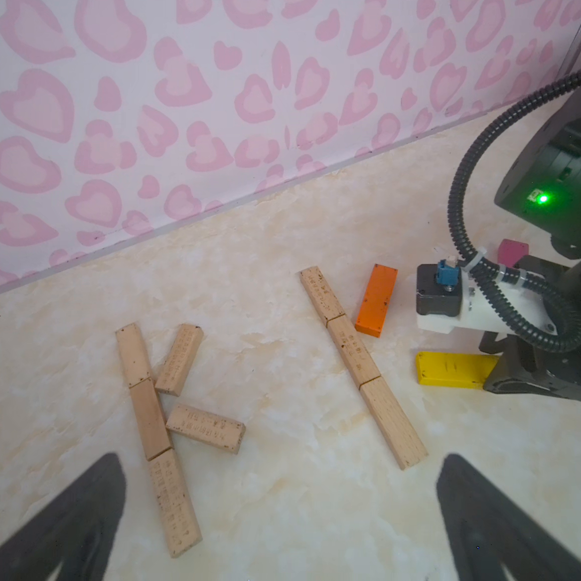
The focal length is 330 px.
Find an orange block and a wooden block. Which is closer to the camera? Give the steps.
Orange block: pixel (371, 317), depth ≈ 37.8 cm
Wooden block: pixel (209, 428), depth ≈ 32.3 cm
Depths: 32.3 < 37.8
Closer: wooden block
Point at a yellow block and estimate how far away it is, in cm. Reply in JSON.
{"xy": [461, 371], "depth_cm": 32.9}
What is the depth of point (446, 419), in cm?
32.0
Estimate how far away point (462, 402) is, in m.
0.33
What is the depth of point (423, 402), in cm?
33.1
